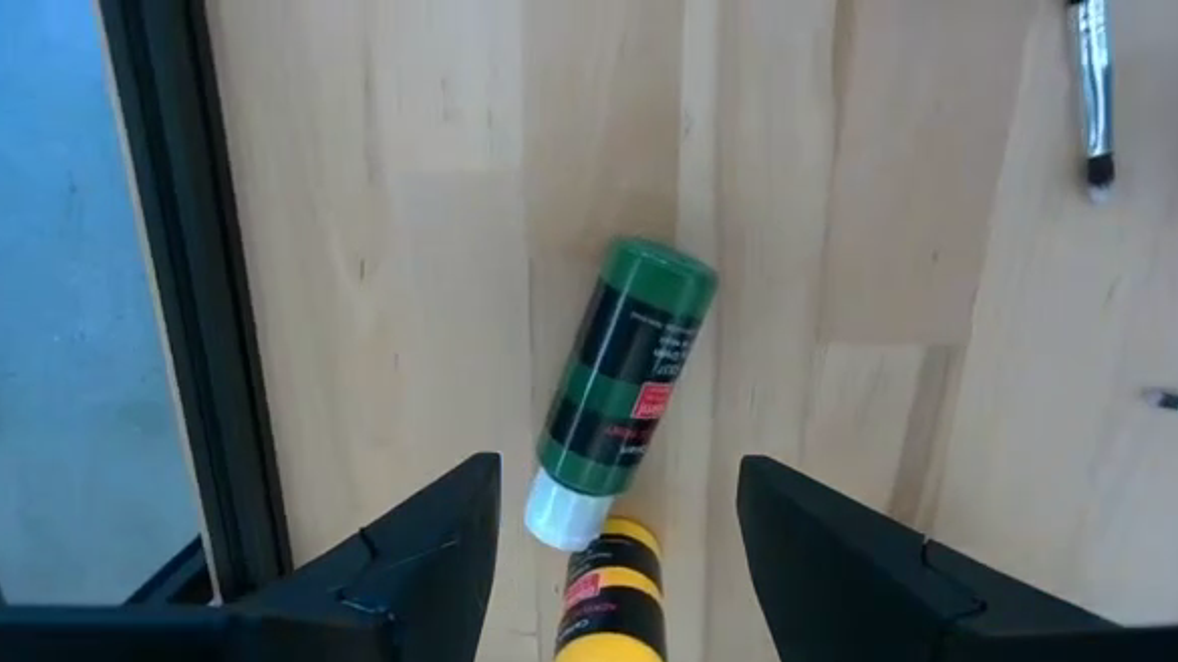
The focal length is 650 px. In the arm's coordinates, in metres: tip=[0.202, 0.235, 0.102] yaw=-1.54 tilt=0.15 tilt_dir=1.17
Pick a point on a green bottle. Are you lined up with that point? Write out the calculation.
Green bottle: at (617, 383)
Going straight down, the gripper lands at: (633, 356)
Error right in the picture ≈ -0.005 m
Error up in the picture ≈ -0.008 m
Picture right, in the arm's axes = (cos(yaw), sin(yaw)) = (cos(-1.54), sin(-1.54)) = (0.031, -1.000)
Picture up, in the arm's axes = (-sin(yaw), cos(yaw)) = (1.000, 0.031)
Move = error right * picture right + error up * picture up = -0.005 * (0.031, -1.000) + (-0.008) * (1.000, 0.031) = (-0.008, 0.005) m
Goal = tip + move = (0.202, 0.235) + (-0.008, 0.005) = (0.194, 0.240) m
Distance to move = sqrt((-0.008)^2 + 0.005^2) = 0.009 m
Lined up (within 0.02 m)? 0.009 < 0.02, so yes
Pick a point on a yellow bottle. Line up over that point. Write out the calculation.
Yellow bottle: at (607, 634)
Going straight down, the gripper lands at: (633, 356)
Error right in the picture ≈ -0.005 m
Error up in the picture ≈ -0.073 m
Picture right, in the arm's axes = (cos(yaw), sin(yaw)) = (cos(-1.54), sin(-1.54)) = (0.031, -1.000)
Picture up, in the arm's axes = (-sin(yaw), cos(yaw)) = (1.000, 0.031)
Move = error right * picture right + error up * picture up = -0.005 * (0.031, -1.000) + (-0.073) * (1.000, 0.031) = (-0.073, 0.003) m
Goal = tip + move = (0.202, 0.235) + (-0.073, 0.003) = (0.129, 0.238) m
Distance to move = sqrt((-0.073)^2 + 0.003^2) = 0.073 m
Lined up before the move (within 0.02 m)? 0.073 >= 0.02, so no
